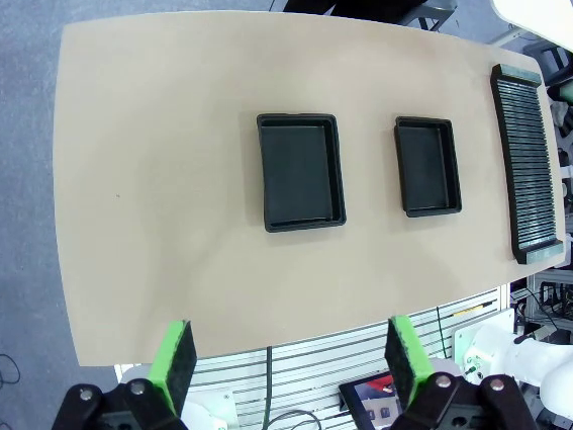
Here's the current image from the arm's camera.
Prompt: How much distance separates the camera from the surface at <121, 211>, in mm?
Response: 536mm

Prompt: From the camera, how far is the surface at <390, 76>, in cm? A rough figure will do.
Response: 67cm

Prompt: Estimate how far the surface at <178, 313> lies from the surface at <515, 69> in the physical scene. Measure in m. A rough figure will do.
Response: 0.92m

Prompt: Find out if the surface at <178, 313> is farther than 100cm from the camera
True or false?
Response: false

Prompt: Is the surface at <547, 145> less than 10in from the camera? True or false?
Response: false

